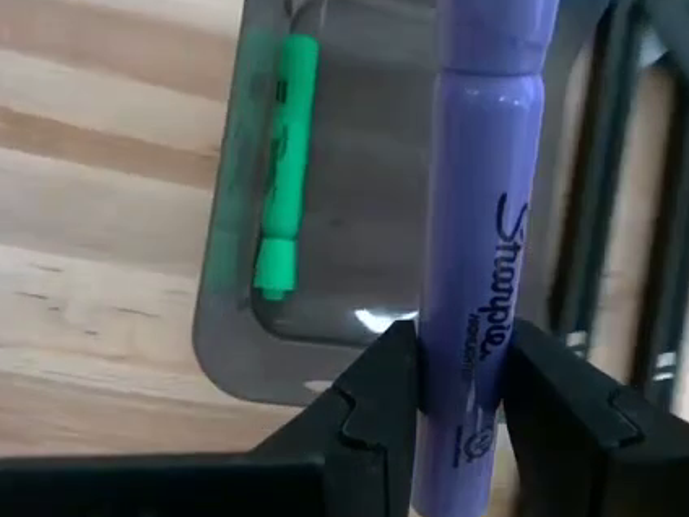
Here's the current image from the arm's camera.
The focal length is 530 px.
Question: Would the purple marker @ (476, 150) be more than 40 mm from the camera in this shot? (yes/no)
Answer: Yes

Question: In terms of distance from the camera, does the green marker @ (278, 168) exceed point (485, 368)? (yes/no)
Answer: Yes

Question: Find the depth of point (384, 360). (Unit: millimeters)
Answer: 84 mm

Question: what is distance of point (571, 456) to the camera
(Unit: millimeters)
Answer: 65 mm

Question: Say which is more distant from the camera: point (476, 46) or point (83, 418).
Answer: Point (83, 418)

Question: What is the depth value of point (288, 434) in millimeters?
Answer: 63 mm

